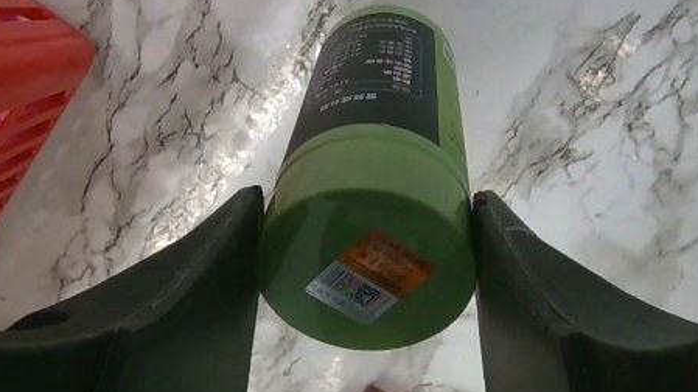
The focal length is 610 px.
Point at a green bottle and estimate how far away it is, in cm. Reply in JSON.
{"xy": [367, 266], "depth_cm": 12.9}
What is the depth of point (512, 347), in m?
0.08
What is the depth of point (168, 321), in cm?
7.7
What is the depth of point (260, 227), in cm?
13.0
